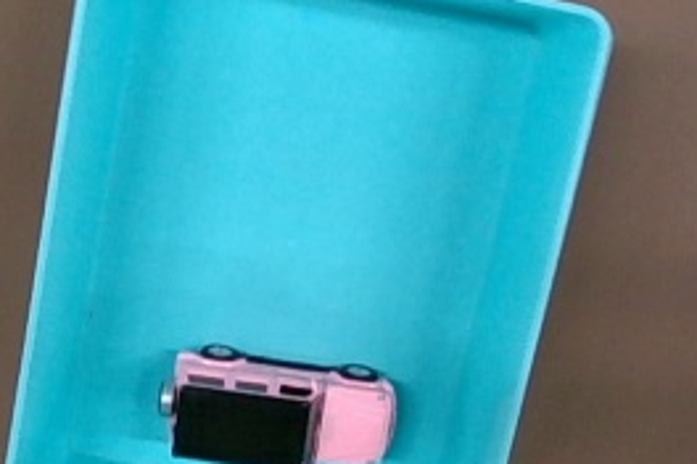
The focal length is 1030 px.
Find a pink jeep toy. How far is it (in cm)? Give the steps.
Location: (244, 409)
Opposite edges: (162, 396), (393, 427)
Apparent size = √((393 − 162)² + (427 − 396)²) = 233 px
Real size ≈ 12.4 cm
Distance from the camera = focal length × real size ÷ apparent size = 1030 × 12.4 ÷ 233 = 54.8 cm
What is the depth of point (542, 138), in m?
0.512
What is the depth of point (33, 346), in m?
0.478
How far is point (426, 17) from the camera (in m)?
0.550
